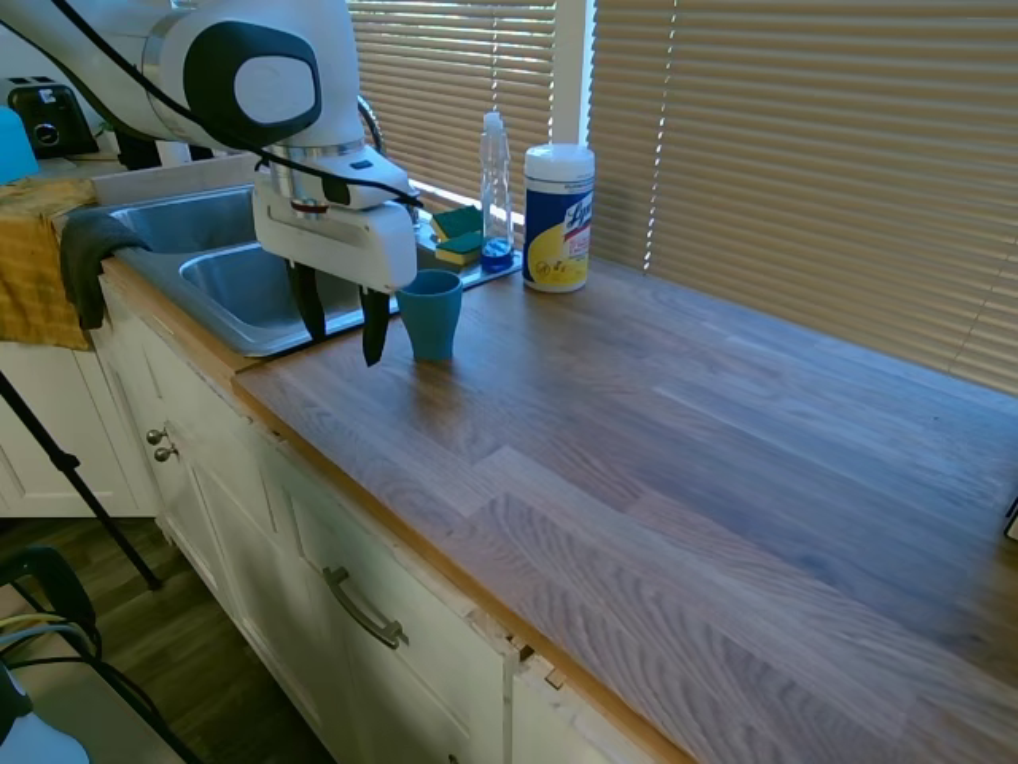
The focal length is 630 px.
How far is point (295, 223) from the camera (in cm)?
61.2
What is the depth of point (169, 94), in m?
0.44
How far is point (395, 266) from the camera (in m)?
0.56
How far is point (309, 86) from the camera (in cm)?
47.6
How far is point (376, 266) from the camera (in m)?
0.56
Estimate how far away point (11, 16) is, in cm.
41.6
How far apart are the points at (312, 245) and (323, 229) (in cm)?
2.5
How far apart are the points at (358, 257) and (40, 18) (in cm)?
26.9
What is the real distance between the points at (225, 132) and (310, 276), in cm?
22.2
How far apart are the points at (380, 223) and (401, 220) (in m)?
0.02
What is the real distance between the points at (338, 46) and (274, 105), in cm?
9.0
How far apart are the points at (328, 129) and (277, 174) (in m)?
0.06
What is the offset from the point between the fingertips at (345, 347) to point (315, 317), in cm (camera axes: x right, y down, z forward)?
-3.4, -3.3, 0.4
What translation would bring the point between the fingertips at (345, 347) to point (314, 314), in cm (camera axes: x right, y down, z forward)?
-3.5, -3.6, 0.1
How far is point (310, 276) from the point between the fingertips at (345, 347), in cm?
8.3
